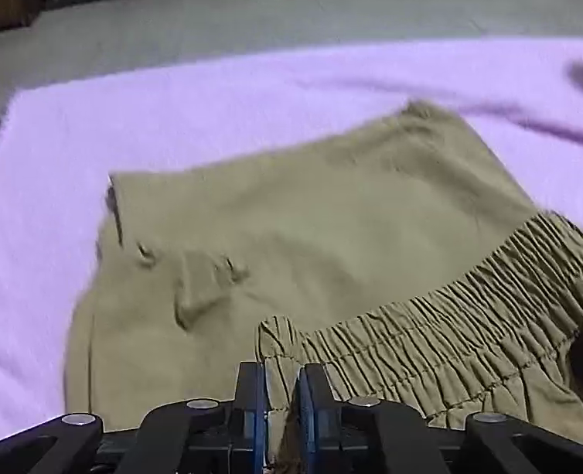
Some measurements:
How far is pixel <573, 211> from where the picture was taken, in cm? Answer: 32.1
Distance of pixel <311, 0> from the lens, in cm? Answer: 180.1
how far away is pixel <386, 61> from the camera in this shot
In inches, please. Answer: 19.1
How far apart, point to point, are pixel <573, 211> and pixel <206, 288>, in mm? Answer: 222
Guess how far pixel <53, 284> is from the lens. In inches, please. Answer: 11.7
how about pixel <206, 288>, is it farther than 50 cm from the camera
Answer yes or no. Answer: No
